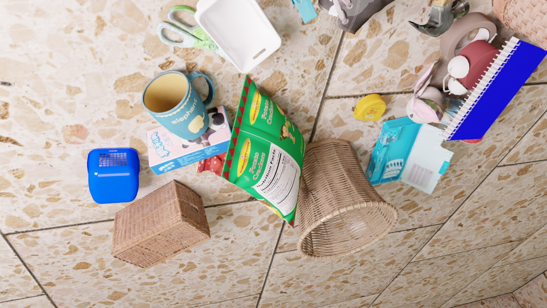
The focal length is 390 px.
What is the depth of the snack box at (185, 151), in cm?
71.0
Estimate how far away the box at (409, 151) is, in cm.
96.1
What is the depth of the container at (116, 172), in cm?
75.8
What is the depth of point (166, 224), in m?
0.82
